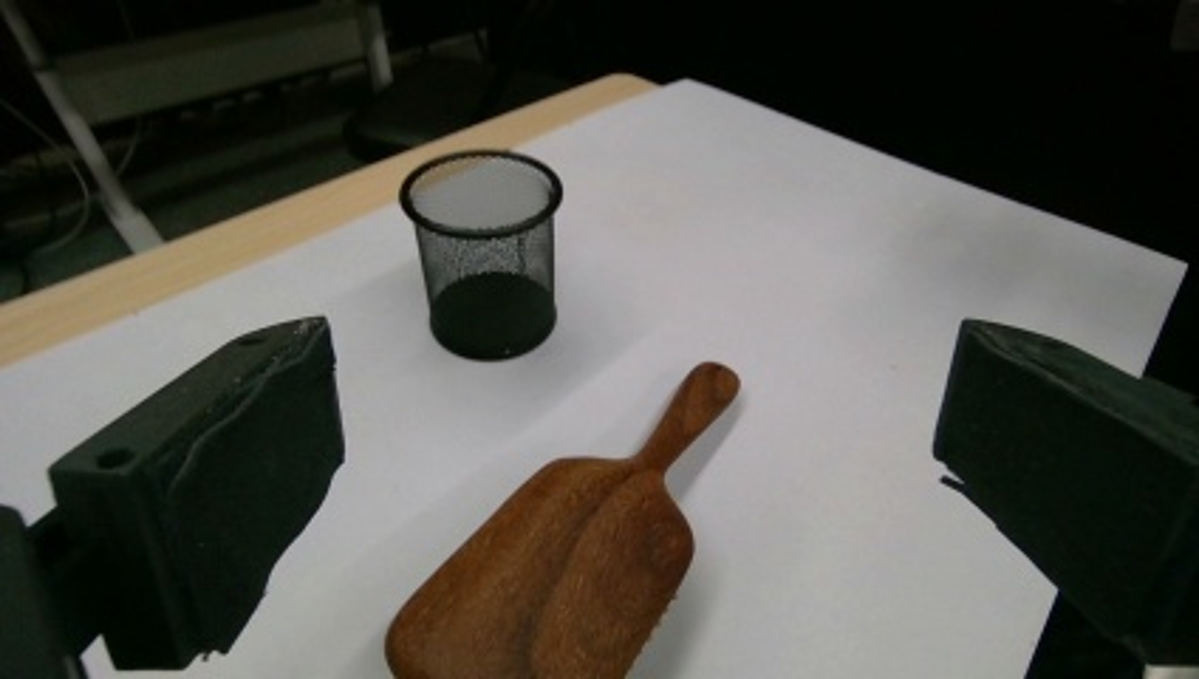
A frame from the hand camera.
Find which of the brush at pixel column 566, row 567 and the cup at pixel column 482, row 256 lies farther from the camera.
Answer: the cup
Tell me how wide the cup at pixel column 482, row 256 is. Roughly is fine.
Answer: approx. 3 in
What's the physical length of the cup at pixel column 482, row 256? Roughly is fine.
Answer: approx. 5 in
